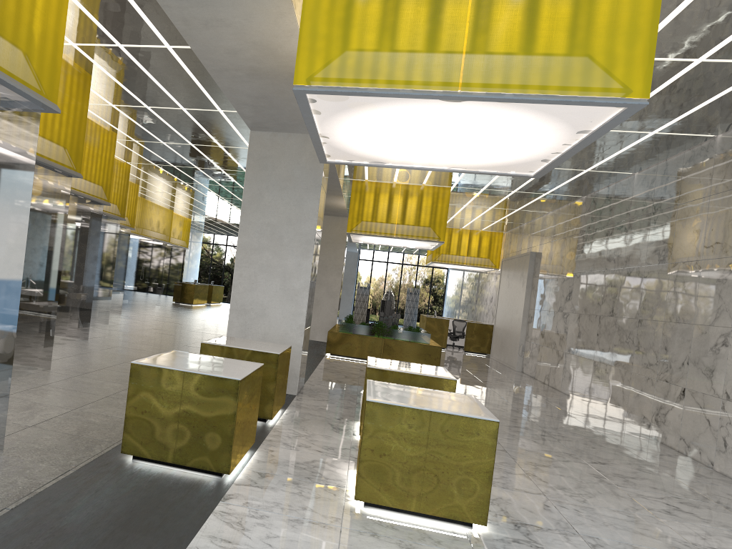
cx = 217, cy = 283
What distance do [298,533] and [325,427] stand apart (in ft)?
14.8

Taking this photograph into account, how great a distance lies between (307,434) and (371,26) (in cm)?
591

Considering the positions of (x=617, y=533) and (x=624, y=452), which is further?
(x=624, y=452)

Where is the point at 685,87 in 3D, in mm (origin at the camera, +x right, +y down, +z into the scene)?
(7072, -2960, 9202)

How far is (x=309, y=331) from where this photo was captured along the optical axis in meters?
13.6

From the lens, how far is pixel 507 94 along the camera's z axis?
550 centimetres

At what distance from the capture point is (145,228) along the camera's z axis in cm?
3310

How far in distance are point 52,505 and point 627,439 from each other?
11515 millimetres

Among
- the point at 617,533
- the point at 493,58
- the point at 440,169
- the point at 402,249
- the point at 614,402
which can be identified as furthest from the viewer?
the point at 402,249

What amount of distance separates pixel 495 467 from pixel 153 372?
5.27 metres

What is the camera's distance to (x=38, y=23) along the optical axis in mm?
6364

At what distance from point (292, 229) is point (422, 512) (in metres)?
7.32

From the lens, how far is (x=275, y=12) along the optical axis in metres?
7.09

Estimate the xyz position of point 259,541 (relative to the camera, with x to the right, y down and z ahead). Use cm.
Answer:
(35, 223, 527)

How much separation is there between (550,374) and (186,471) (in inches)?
660

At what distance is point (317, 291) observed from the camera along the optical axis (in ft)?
85.6

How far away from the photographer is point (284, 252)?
12.6 m

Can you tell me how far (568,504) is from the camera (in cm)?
736

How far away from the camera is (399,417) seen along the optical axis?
245 inches

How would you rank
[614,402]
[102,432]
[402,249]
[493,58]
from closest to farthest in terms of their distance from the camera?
[493,58] < [102,432] < [614,402] < [402,249]

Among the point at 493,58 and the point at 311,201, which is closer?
the point at 493,58

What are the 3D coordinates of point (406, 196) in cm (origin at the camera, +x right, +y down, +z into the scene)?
(608, -282, 1962)

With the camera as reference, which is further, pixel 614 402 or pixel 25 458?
pixel 614 402
